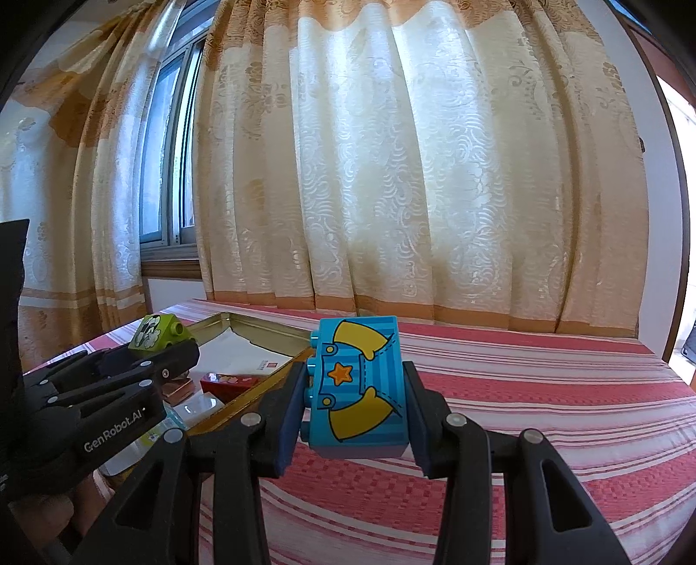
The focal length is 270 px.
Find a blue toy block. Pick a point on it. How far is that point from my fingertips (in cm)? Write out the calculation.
Where the fingertips would meet: at (353, 372), depth ≈ 12.9 cm
Blue toy block: at (359, 387), depth ≈ 10.6 cm
Forward = object depth − fingertip depth = 10.6 − 12.9 = -2.3 cm
Right of the fingertips ≈ 0.2 cm
Down from the fingertips ≈ 0.0 cm
Distance = √(forward² + right² + down²) = √((-2.3)² + 0.2² + 0.0²) = 2.3 cm
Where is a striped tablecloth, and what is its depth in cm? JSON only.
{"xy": [544, 391], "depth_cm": 26.0}
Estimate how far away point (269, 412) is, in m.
0.081
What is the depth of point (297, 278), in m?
0.560
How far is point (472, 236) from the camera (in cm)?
42.9
